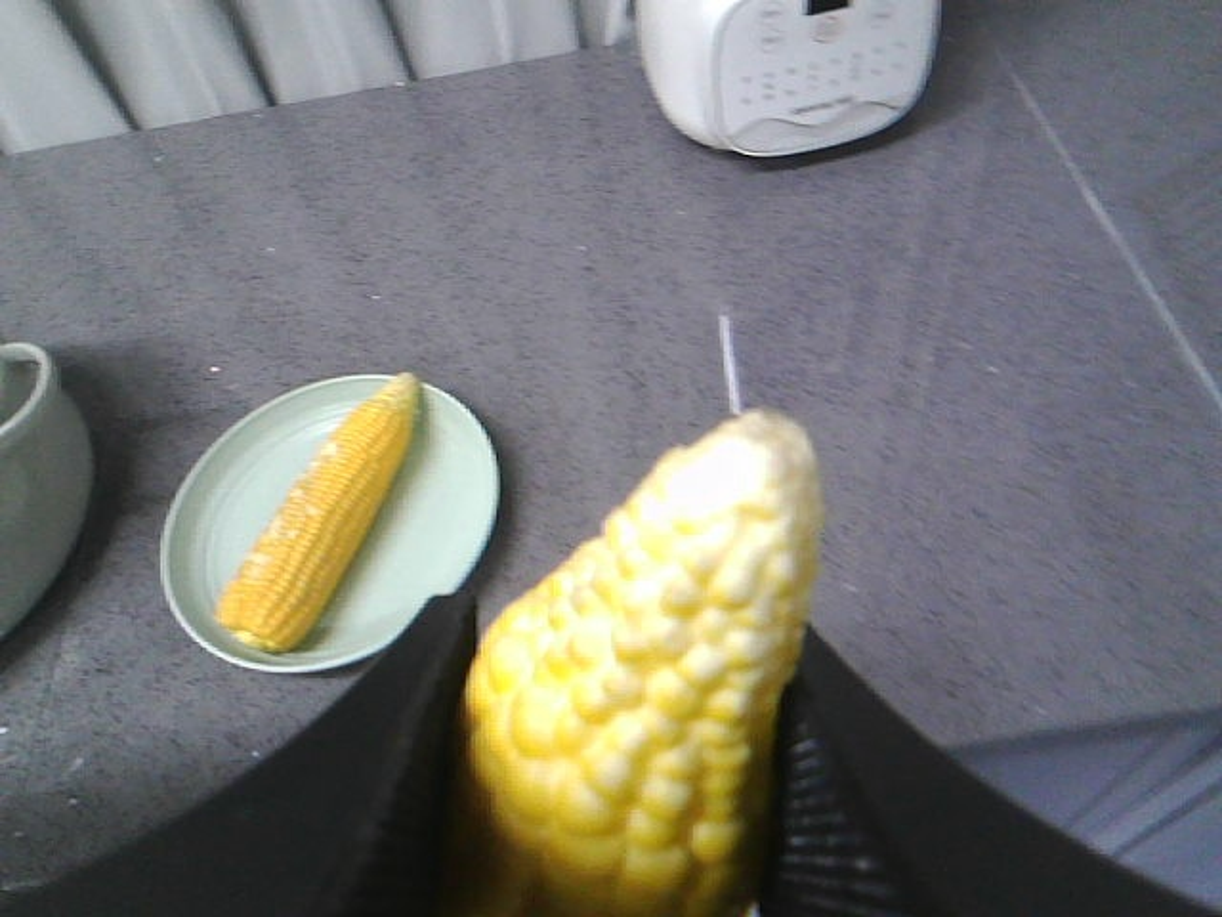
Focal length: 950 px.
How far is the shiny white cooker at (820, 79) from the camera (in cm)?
67.2
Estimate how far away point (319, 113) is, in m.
0.823
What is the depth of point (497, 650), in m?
0.100
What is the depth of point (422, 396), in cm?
56.8
